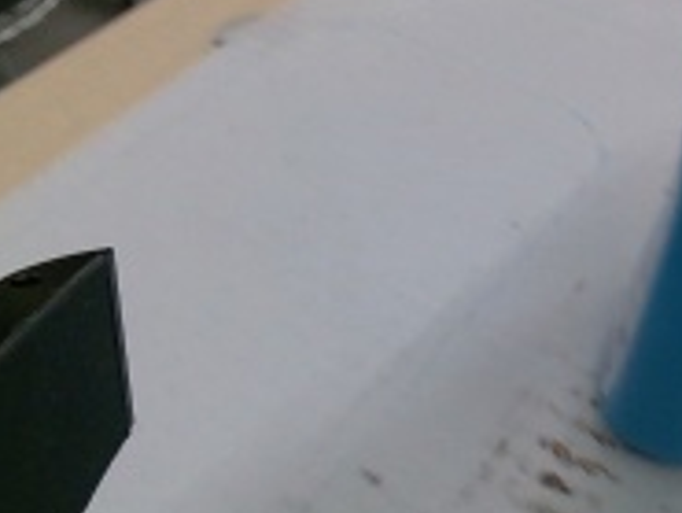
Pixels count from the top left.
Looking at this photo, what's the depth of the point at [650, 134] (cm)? 35.9 cm.
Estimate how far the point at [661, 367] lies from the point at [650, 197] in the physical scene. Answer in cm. 13.2 cm.
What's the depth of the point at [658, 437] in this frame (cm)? 24.3 cm.
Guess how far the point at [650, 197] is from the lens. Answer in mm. 334 mm.
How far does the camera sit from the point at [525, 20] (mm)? 424 mm.
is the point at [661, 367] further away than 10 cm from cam Yes.
